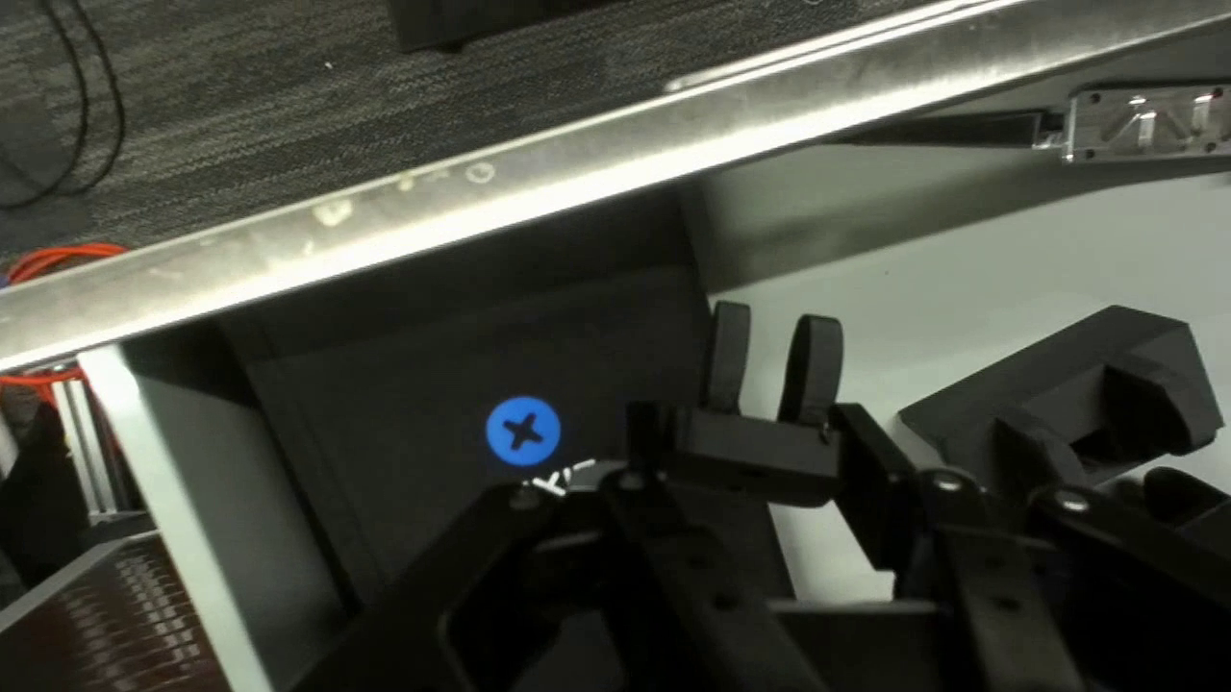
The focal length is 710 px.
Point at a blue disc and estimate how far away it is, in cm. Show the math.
Pixel: (501, 432)
Edges: (486, 431), (561, 431)
Span in pixels = 561 - 486 = 75 px
Actual span ≈ 2.1 cm
Distance from the camera = focal length * actual span / span in pixels = 710 * 2.1 / 75 = 19.9 cm
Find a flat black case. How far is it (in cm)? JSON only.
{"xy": [423, 403], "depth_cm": 19.5}
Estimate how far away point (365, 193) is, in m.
0.149
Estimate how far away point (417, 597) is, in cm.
9.5
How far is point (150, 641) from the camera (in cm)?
68.1
